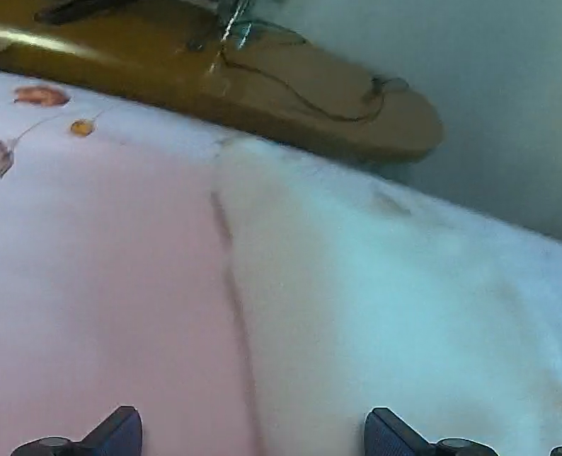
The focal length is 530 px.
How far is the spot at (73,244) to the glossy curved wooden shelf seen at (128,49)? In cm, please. The distance is about 50 centimetres.
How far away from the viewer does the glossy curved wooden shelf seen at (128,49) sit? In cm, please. Depth: 63 centimetres.
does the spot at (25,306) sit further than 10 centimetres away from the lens yes
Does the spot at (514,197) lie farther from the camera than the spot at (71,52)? yes
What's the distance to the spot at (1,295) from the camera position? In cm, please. About 17 centimetres from the camera.
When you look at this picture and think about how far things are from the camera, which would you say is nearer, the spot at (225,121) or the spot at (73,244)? The spot at (73,244), I think.
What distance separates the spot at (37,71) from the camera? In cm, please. Approximately 56 centimetres.
